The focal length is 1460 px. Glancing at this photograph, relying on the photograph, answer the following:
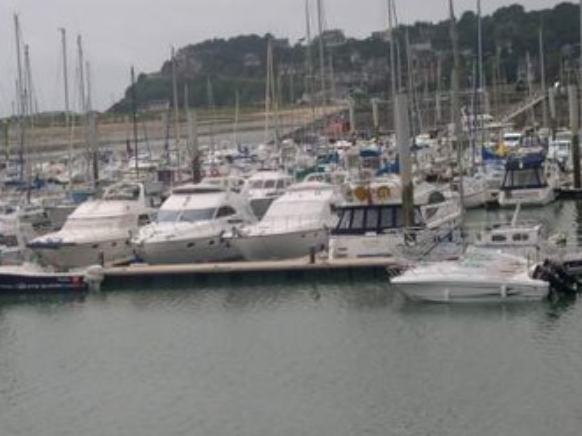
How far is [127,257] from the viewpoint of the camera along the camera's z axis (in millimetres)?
51528

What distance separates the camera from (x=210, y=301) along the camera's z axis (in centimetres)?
4392

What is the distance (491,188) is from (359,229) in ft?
72.7

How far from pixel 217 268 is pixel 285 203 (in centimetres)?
522

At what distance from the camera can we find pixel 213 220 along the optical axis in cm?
5043

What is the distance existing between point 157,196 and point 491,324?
37.9 meters

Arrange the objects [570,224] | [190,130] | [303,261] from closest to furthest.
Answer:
[303,261], [570,224], [190,130]

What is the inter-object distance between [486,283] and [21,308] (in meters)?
14.4

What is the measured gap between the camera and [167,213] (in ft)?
168

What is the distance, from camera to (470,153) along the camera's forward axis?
7800 centimetres

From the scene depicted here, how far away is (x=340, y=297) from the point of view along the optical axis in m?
42.7

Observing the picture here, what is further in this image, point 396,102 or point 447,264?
point 396,102

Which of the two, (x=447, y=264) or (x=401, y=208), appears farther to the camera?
(x=401, y=208)

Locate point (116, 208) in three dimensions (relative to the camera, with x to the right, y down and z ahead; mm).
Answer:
(-6325, -353, 52947)

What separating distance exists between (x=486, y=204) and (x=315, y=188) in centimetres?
1614

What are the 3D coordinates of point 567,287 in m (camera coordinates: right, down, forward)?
(7.54, 1.90, 40.52)

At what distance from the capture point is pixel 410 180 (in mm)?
47901

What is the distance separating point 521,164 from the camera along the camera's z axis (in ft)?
233

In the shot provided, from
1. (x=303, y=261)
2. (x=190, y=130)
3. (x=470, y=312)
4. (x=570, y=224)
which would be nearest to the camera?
(x=470, y=312)

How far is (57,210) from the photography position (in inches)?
2473

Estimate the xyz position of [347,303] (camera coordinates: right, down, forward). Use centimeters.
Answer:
(160, 243, 4177)

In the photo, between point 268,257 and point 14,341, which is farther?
point 268,257

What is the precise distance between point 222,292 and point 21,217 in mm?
16390
